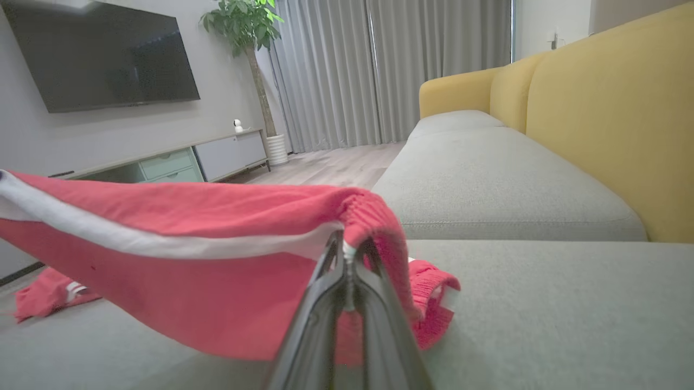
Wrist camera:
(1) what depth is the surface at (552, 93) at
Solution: 0.943 metres
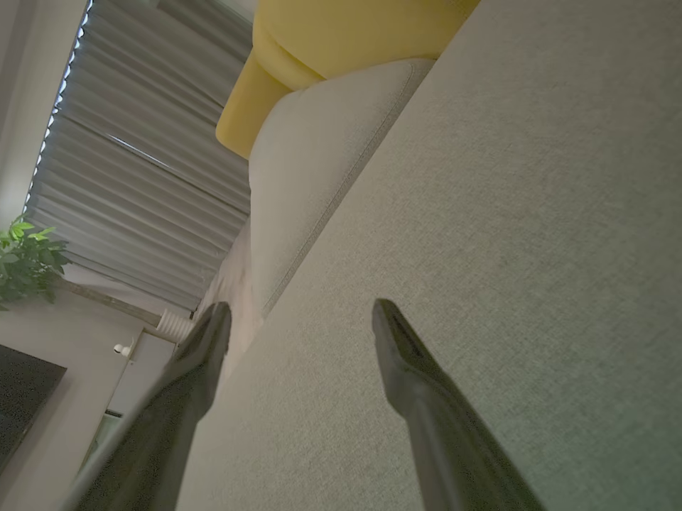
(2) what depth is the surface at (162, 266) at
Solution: 3.846 metres
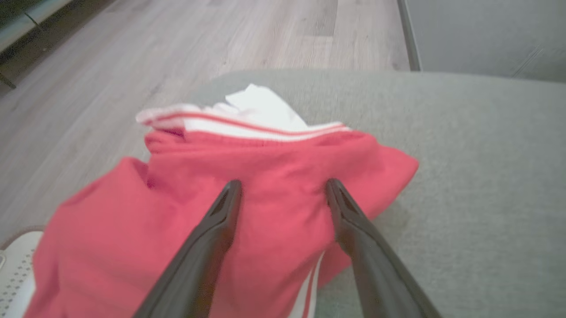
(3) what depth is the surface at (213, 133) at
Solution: 0.121 metres
